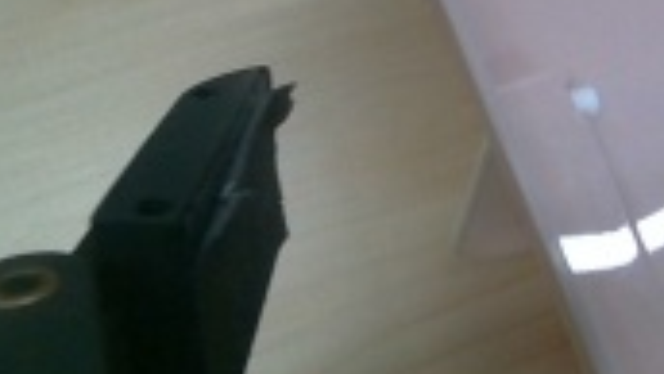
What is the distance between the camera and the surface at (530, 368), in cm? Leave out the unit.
24.3
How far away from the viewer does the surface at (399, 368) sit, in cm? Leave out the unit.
24.0
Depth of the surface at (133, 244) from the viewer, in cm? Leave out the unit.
7.4
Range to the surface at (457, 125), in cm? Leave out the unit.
25.1
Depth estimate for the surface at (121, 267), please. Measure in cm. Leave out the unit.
7.5
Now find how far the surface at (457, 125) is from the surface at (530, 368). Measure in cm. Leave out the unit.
7.3
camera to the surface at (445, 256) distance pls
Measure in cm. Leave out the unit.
24.5
